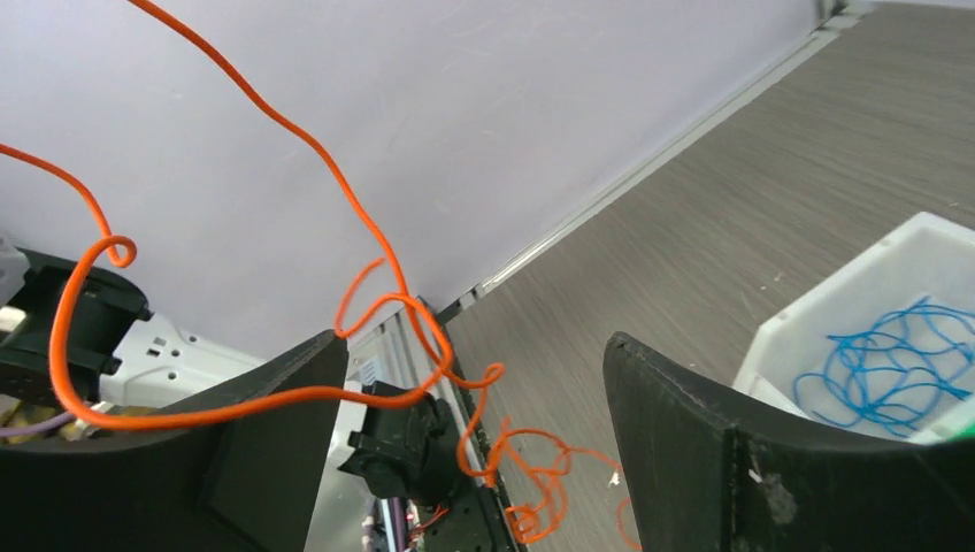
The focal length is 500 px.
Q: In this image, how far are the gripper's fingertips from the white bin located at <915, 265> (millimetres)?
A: 394 mm
